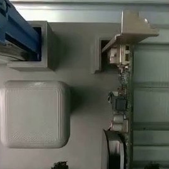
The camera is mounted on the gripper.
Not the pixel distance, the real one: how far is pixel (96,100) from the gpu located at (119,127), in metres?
0.074
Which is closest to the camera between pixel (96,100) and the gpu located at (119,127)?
gpu located at (119,127)
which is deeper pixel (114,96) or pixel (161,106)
pixel (161,106)
